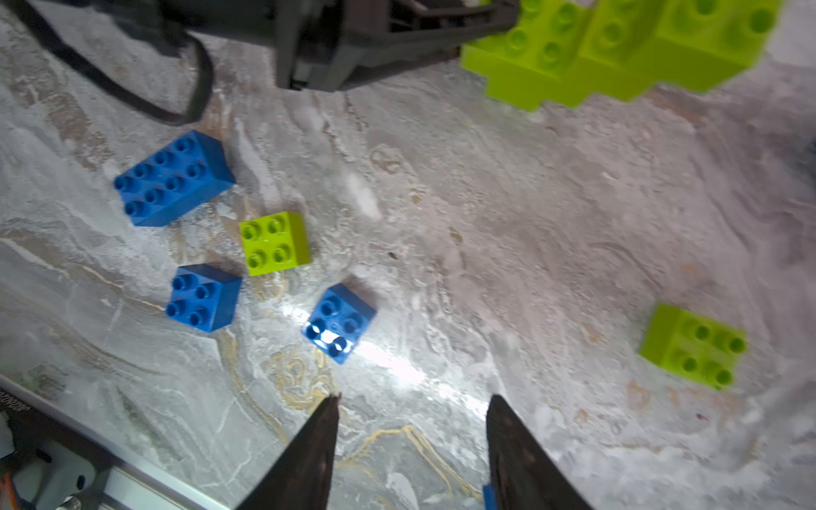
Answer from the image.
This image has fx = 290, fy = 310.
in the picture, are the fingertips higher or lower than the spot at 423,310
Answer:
lower
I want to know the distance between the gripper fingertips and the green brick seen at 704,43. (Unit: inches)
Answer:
5.7 in
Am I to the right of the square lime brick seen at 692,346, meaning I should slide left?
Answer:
no
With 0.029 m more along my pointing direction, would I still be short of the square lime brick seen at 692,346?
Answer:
yes
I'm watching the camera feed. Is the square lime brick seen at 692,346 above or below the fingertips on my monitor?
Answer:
above
